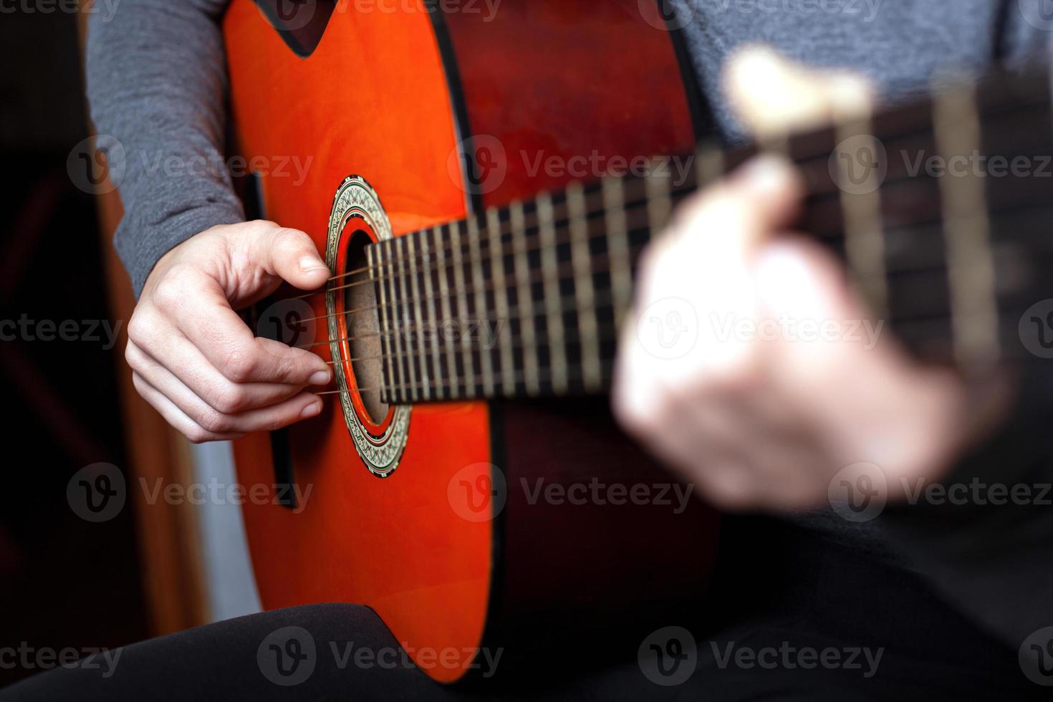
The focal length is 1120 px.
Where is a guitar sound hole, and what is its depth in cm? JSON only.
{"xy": [364, 327], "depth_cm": 43.5}
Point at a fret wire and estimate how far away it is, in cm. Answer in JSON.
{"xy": [967, 233], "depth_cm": 22.8}
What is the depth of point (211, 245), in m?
0.465
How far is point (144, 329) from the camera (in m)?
0.468
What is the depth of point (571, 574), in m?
0.364
